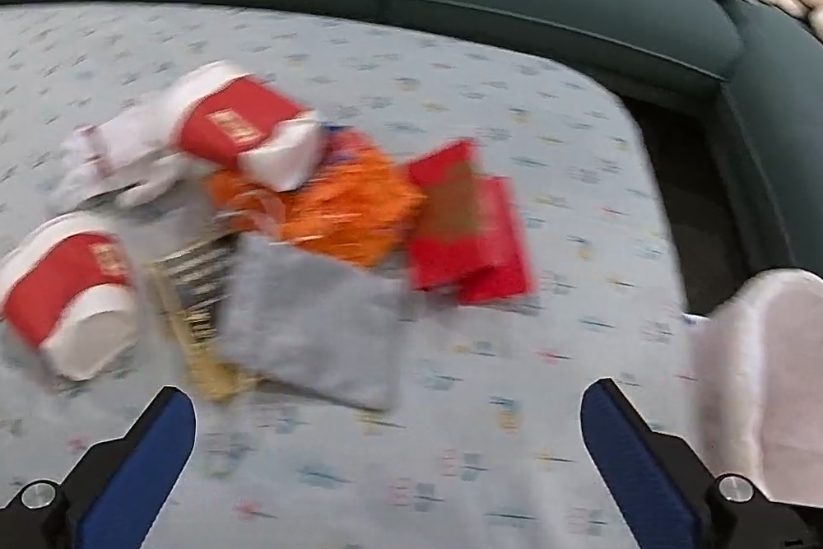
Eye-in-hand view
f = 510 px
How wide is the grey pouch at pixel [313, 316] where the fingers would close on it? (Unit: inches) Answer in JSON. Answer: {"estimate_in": 3.9}
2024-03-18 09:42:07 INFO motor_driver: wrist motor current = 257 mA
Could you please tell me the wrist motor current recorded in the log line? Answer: 257 mA
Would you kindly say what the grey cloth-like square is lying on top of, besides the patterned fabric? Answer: The grey square is lying partly on top of a black and gold packet.
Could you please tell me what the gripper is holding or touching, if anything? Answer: The gripper isn't holding anything; its jaws are open and empty.
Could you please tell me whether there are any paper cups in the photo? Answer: Yes, there are.
